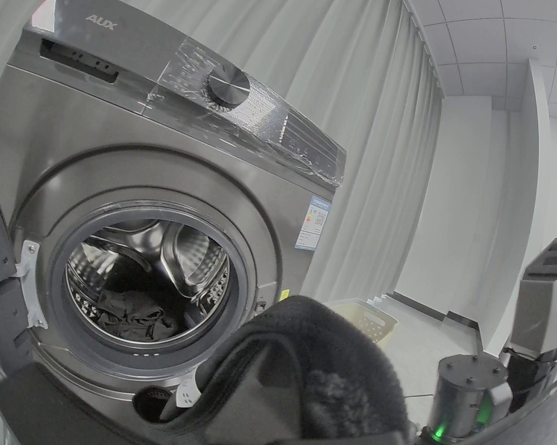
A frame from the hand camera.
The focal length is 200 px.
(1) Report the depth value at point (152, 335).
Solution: 14.3 inches.
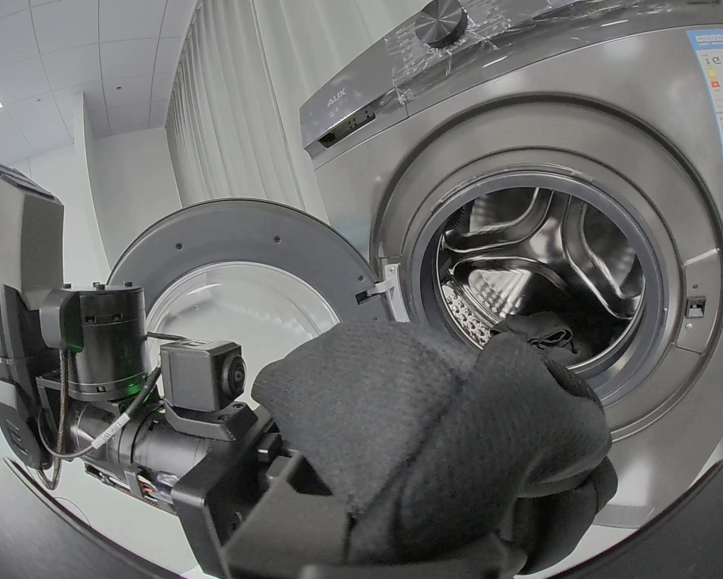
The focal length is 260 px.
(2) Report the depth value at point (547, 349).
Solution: 14.8 inches.
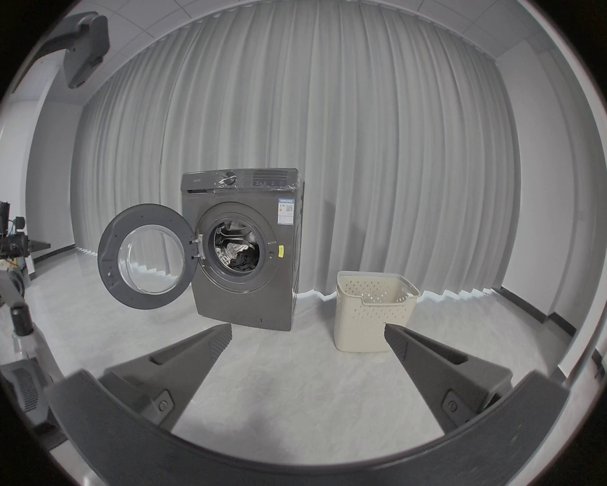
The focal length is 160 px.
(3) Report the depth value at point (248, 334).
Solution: 31.8 inches.
